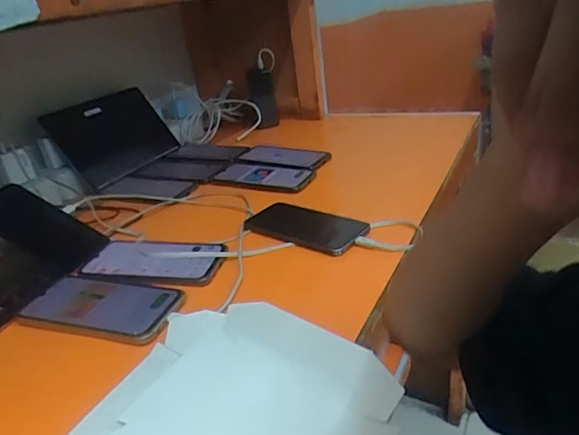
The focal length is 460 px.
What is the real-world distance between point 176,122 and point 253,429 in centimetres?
82.1

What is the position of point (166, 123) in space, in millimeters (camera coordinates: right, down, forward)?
(-269, -206, 1010)

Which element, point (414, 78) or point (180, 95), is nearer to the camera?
point (180, 95)

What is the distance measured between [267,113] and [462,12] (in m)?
0.516

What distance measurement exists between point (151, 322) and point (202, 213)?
270 millimetres

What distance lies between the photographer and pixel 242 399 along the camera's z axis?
35.6 cm

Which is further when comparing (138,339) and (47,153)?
(47,153)

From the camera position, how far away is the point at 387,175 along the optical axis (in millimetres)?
1064

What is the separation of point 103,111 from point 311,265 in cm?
56.2

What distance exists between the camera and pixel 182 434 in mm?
339

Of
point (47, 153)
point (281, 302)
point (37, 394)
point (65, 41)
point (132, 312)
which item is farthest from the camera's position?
point (65, 41)

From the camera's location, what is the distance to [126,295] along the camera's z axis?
501 millimetres

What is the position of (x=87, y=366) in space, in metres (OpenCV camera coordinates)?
(-0.187, 0.138, 0.430)

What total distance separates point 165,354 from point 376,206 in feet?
2.509

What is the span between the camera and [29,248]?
55.8cm

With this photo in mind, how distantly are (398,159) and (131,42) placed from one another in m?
0.611

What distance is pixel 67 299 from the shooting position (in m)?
0.502

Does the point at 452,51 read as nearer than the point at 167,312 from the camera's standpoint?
No

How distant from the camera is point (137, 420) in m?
0.351

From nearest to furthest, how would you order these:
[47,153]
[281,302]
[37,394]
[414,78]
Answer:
[37,394], [281,302], [47,153], [414,78]

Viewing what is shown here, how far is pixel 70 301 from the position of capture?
1.635 ft

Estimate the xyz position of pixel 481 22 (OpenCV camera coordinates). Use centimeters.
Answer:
(47.3, -48.1, 114.0)

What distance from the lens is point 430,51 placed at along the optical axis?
1.108 metres
